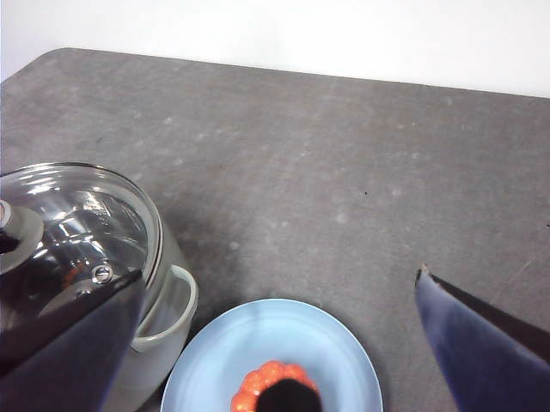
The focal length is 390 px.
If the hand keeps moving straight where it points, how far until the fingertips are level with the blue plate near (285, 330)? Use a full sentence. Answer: Counting only the direction the gripper points, the blue plate near (285, 330) is ahead of the jaw tips by 21.8cm.
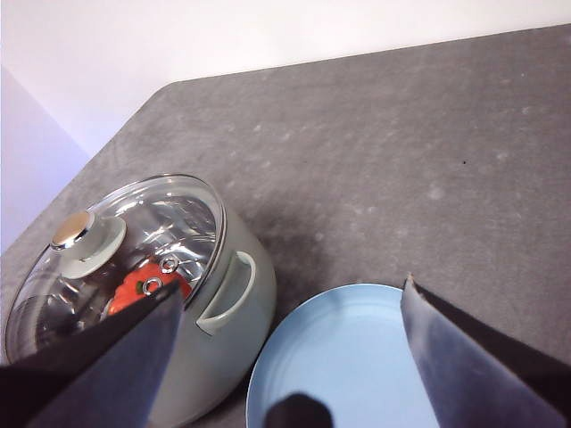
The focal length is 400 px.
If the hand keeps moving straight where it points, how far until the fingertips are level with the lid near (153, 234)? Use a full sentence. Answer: Counting only the direction the gripper points, the lid near (153, 234) is ahead of the jaw tips by 32.3cm.
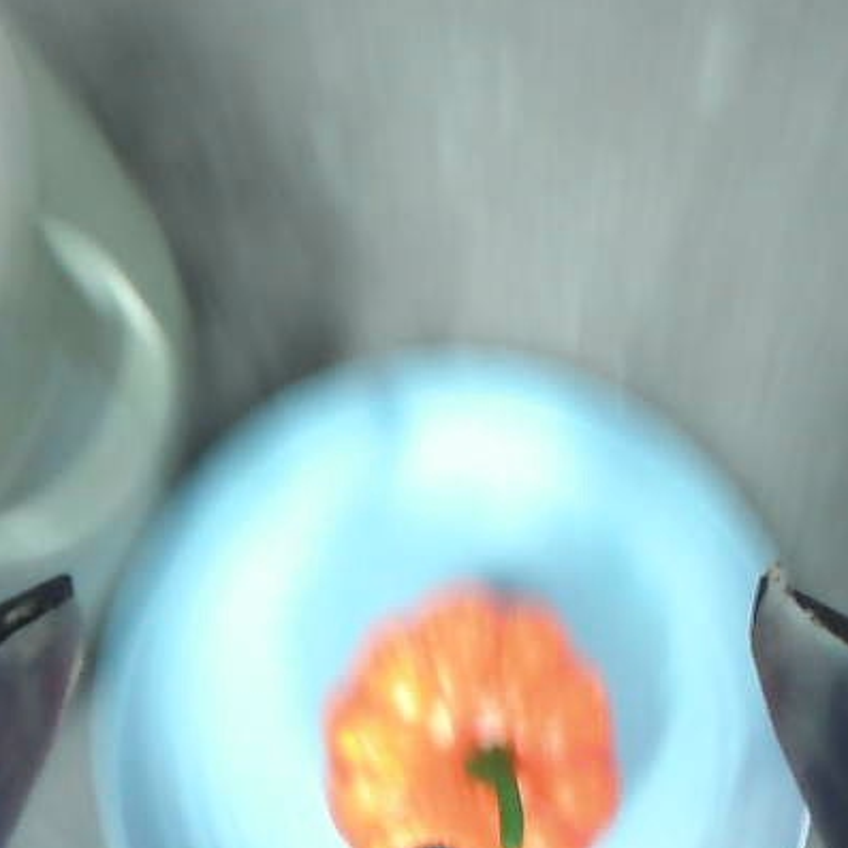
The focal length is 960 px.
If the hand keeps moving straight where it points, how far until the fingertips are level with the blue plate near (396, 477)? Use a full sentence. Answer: Counting only the direction the gripper points, the blue plate near (396, 477) is ahead of the jaw tips by 16.9cm.
